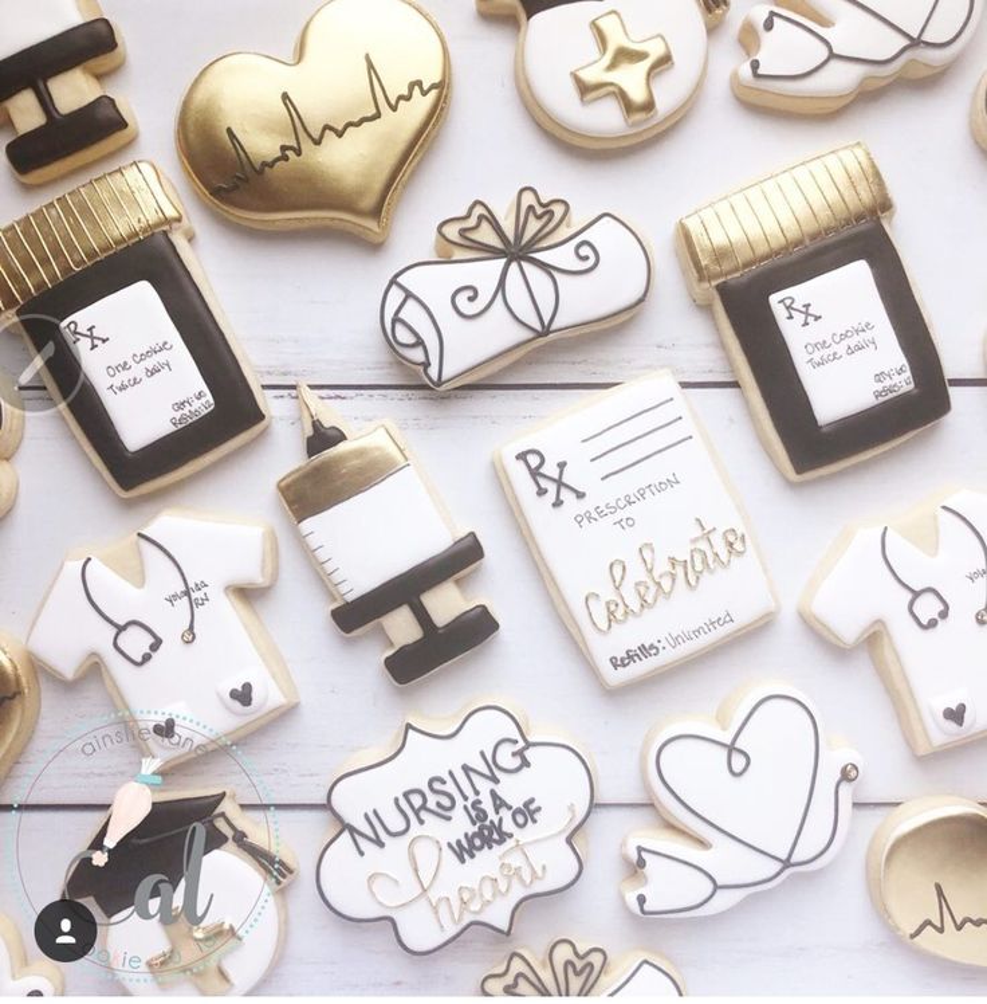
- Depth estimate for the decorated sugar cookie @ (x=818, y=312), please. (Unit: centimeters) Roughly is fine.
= 46
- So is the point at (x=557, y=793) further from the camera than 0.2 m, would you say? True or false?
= True.
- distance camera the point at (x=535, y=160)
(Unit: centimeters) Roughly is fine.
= 47
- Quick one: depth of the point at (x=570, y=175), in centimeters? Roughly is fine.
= 47
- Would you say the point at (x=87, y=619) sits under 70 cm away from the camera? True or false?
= True.
